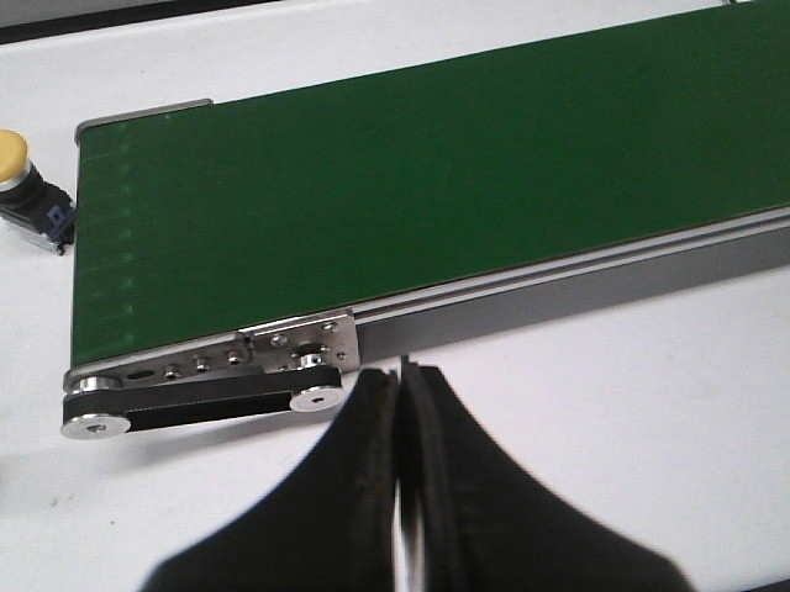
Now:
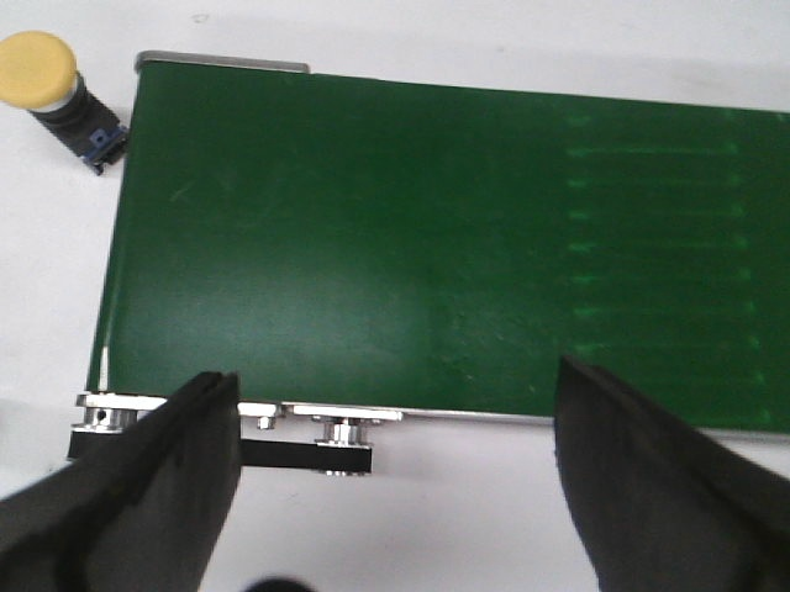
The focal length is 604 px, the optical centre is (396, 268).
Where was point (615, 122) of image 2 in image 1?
[458, 74]
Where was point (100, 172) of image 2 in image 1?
[62, 252]
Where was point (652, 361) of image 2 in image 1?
[544, 217]
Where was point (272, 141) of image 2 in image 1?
[193, 154]
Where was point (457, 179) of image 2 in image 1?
[348, 140]
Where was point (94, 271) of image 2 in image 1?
[69, 328]
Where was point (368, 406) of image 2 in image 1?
[319, 313]
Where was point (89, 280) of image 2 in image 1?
[66, 336]
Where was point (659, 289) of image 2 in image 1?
[532, 168]
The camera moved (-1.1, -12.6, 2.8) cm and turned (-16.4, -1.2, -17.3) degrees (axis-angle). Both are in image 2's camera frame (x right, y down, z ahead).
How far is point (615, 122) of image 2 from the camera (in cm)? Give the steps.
Match in image 1: (458, 74)
Lens distortion: small
With the camera's turn undone = (458, 74) rotated by (16.4, 1.2, 17.3) degrees = (572, -105)
Shift in y = -105 - 122 = -227 px
Pixels from centre = -105 - 268 = -373 px
Depth = (focal length · move down - pixels from centre · move ahead) / shift = (604 · (-12.6) - (-373) · 2.8) / (-227) = (-7610.4 - (-1044.4)) / (-227) = -6566 / (-227) = 28.9 cm
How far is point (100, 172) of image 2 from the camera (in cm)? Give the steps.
Match in image 1: (62, 252)
Lens distortion: small
With the camera's turn undone = (62, 252) rotated by (16.4, 1.2, 17.3) degrees = (102, -30)
Shift in y = -30 - 172 = -202 px
Pixels from centre = -30 - 268 = -298 px
Depth = (focal length · move down - pixels from centre · move ahead) / shift = (604 · (-12.6) - (-298) · 2.8) / (-202) = (-7610.4 - (-834.4)) / (-202) = -6776 / (-202) = 33.5 cm
